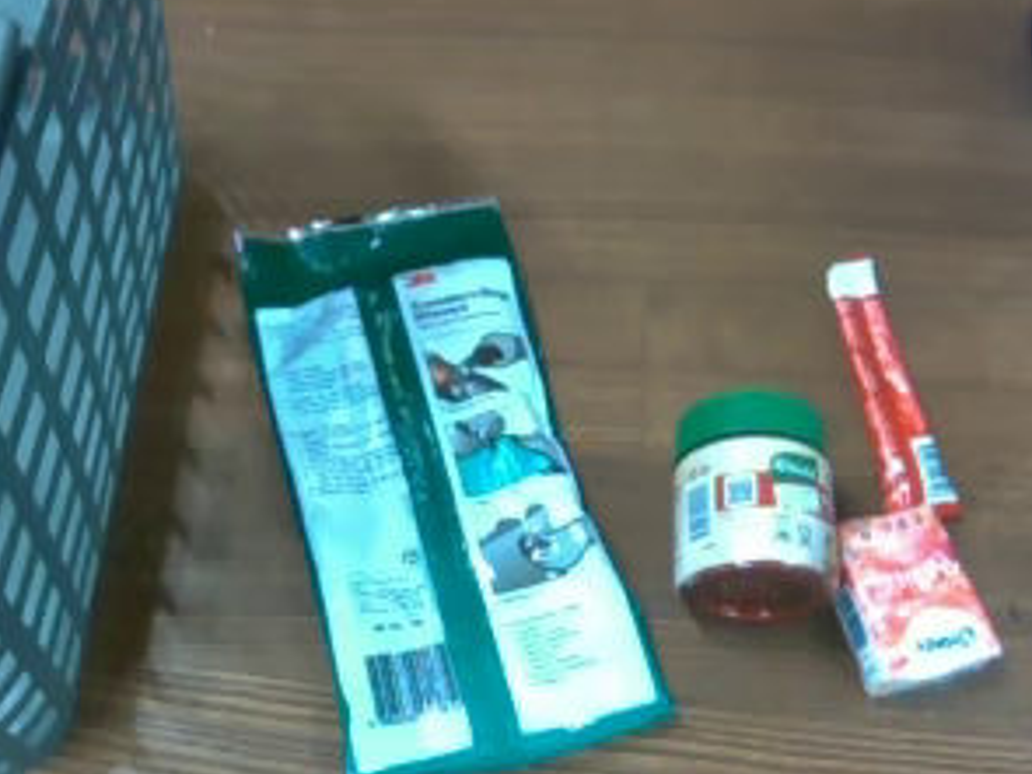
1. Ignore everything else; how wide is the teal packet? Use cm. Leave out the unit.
12.3
